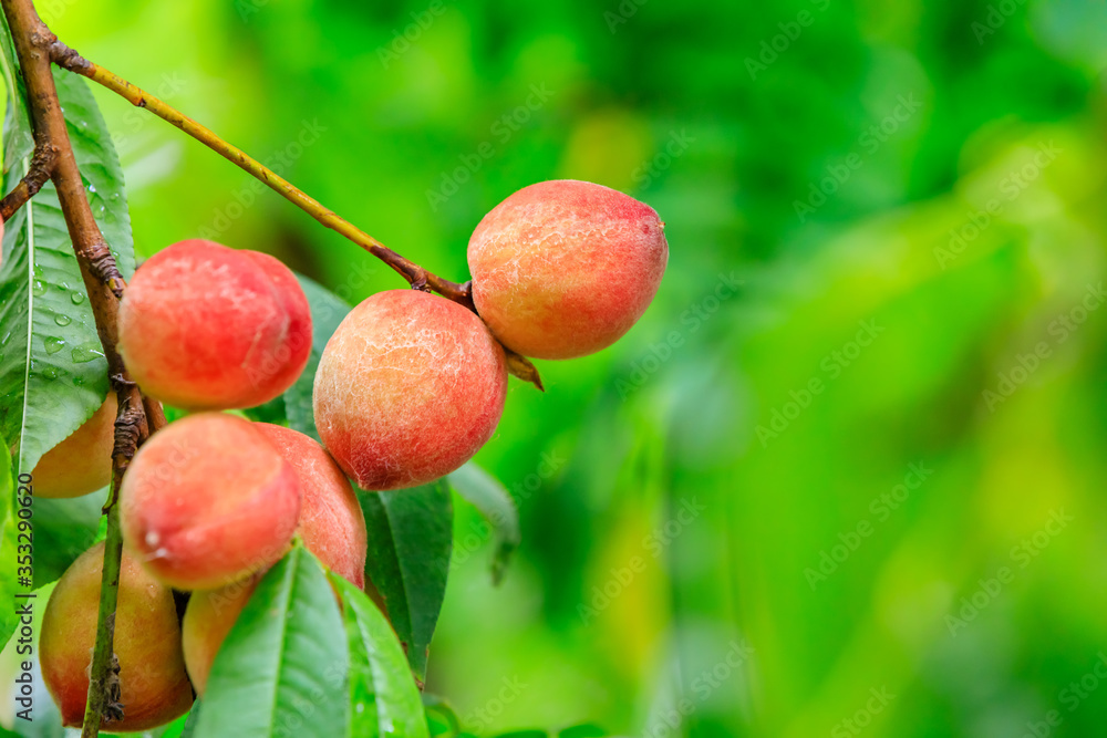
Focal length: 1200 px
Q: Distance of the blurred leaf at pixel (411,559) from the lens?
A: roughly 436 mm
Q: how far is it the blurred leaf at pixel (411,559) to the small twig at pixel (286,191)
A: roughly 145 mm
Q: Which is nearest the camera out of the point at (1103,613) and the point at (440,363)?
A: the point at (440,363)
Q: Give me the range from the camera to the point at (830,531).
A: roughly 618 mm
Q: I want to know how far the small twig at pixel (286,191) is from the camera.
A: roughly 366 mm
